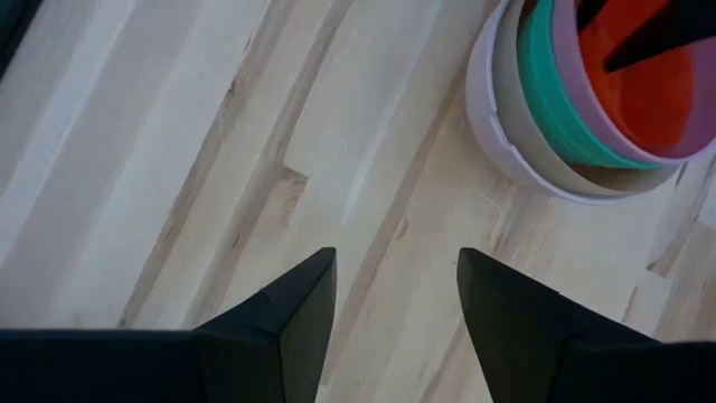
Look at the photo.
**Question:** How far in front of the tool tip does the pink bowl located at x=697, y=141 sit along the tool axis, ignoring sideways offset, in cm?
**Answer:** 14.1cm

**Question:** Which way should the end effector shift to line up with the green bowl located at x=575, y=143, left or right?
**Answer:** Right

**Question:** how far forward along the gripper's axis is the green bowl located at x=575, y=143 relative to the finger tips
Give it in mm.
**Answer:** 137mm

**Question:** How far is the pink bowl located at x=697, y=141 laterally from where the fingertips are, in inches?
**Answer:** Right 8.3in

